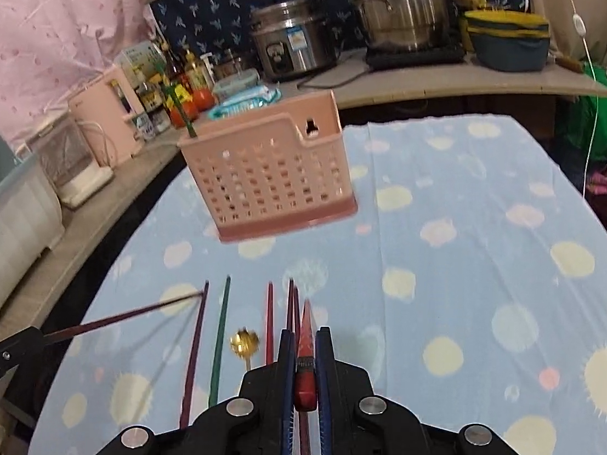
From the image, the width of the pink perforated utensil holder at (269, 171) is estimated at 0.181m.
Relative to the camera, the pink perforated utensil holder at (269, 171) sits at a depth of 0.380m.
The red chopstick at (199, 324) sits 0.352m from the camera.
